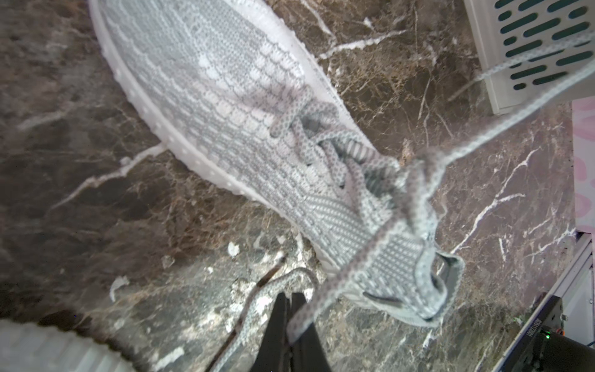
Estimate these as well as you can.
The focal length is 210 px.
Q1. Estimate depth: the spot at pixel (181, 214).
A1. Its depth is about 12.1 centimeters.

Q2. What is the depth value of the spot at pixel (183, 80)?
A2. 8.6 centimeters, roughly.

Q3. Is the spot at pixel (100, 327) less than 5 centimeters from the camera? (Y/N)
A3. N

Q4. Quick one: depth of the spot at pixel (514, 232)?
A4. The depth is 30.0 centimeters.

